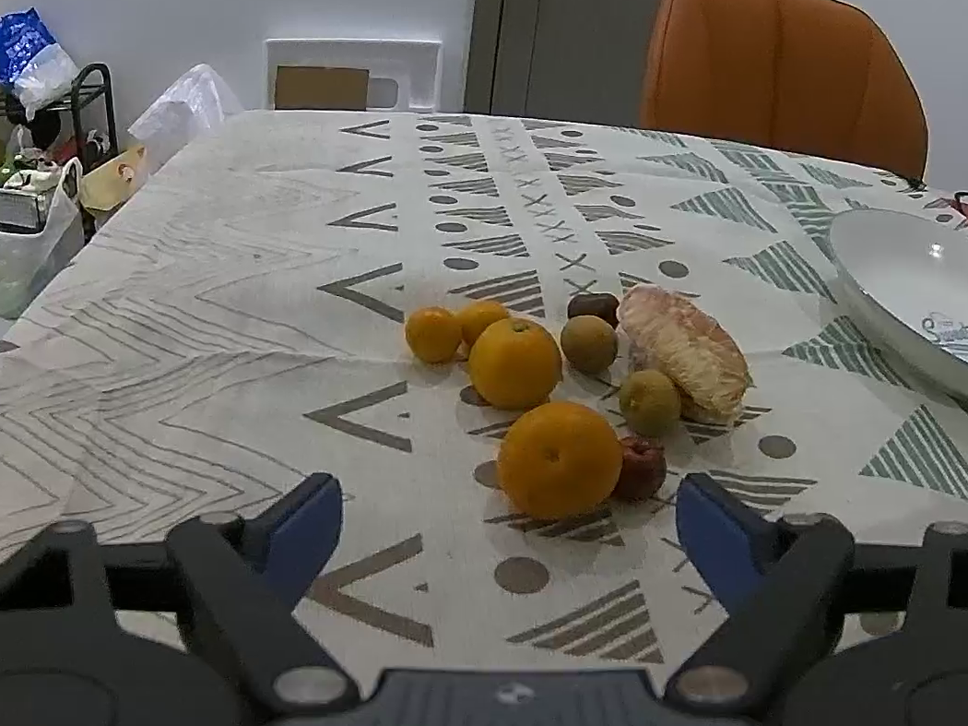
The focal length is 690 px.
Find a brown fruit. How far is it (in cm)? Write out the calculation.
Position in the image: (644, 465)
Endpoints: (635, 500), (647, 439)
Size in the image = √((647 − 635)² + (500 − 439)²) = 62 px
Physical size ≈ 2.3 cm
Depth = focal length × physical size ÷ size in the image = 690 × 2.3 ÷ 62 = 25.6 cm
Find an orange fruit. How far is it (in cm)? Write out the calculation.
Position in the image: (562, 453)
Endpoints: (498, 459), (622, 459)
Size in the image = 622 − 498 = 124 px
Physical size ≈ 4.3 cm
Depth = focal length × physical size ÷ size in the image = 690 × 4.3 ÷ 124 = 23.9 cm
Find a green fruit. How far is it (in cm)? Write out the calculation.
Position in the image: (649, 398)
Endpoints: (634, 372), (665, 432)
Size in the image = √((665 − 634)² + (432 − 372)²) = 68 px
Physical size ≈ 2.8 cm
Depth = focal length × physical size ÷ size in the image = 690 × 2.8 ÷ 68 = 28.4 cm
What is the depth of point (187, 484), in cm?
22.6
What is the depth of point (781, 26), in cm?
85.1
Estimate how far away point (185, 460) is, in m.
0.23
